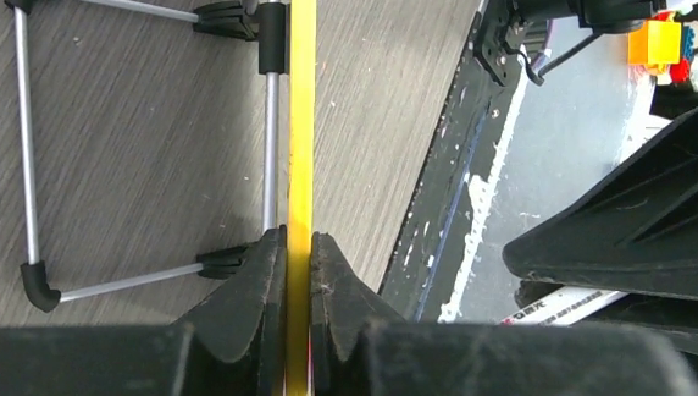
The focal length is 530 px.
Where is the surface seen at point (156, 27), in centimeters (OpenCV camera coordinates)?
(-10.7, -9.5, 28.1)

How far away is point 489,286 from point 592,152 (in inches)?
12.97

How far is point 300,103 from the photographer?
11.9 cm

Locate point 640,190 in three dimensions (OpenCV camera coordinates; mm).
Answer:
(92, -3, 175)

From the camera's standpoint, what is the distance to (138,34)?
10.77 inches

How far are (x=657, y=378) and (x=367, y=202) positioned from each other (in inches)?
15.70

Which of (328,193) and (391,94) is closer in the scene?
(328,193)

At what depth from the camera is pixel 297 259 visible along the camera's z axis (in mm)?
121

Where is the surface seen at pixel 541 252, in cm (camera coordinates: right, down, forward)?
(6.1, 1.7, 17.5)

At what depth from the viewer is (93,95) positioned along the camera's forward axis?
0.259 metres

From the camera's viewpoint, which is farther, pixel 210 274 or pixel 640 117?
pixel 640 117

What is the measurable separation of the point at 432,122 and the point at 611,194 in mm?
323

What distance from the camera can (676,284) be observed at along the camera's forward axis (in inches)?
5.81

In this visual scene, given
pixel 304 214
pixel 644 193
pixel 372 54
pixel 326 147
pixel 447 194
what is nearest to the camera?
pixel 304 214

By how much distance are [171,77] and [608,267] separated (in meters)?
0.237

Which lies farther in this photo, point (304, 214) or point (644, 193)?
point (644, 193)

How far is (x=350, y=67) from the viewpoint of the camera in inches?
15.85

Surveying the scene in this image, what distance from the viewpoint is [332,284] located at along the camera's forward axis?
10.3 centimetres

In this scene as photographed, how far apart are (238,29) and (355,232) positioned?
0.617 ft

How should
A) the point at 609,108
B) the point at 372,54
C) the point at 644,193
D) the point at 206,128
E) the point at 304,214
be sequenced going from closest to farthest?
the point at 304,214
the point at 644,193
the point at 206,128
the point at 372,54
the point at 609,108

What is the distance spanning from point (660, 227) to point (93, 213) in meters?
0.247

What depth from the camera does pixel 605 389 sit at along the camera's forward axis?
34 mm

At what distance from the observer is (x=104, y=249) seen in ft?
0.893
